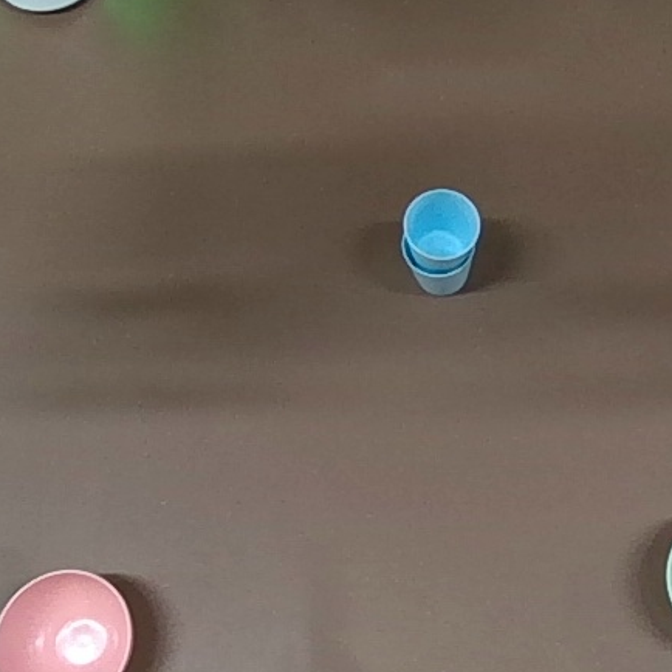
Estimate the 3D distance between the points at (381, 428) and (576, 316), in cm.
24.6
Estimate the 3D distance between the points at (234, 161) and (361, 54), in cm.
20.3
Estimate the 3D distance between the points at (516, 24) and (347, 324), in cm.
43.1
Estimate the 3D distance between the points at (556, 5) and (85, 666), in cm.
91.4
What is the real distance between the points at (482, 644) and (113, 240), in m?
0.609
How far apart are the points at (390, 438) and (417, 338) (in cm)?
11.6
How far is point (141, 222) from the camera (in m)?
1.182
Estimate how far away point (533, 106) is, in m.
1.216
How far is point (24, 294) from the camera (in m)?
1.155
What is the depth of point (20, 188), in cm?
119.4
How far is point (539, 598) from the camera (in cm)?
102.3
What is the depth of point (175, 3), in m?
1.279
